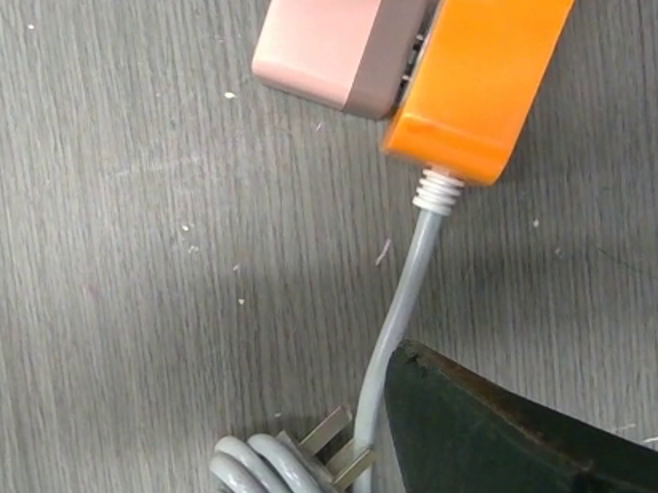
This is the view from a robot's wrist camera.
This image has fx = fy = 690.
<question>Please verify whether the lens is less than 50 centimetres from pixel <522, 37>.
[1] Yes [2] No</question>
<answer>[1]</answer>
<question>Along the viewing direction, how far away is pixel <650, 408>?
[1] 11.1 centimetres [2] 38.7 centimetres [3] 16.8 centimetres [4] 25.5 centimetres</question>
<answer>[4]</answer>
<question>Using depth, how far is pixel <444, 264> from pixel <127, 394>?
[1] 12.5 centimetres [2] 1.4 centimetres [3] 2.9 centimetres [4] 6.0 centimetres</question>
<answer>[1]</answer>
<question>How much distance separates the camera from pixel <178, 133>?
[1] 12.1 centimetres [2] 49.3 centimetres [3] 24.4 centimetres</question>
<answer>[3]</answer>
